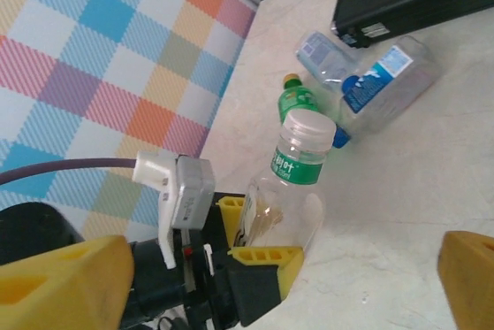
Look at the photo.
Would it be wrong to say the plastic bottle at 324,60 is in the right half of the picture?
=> no
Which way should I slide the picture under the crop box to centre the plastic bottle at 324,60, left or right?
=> left
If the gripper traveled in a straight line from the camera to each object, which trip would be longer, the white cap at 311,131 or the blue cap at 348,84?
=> the blue cap
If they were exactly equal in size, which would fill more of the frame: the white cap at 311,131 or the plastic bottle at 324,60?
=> the white cap
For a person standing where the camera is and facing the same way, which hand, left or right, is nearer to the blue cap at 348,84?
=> right
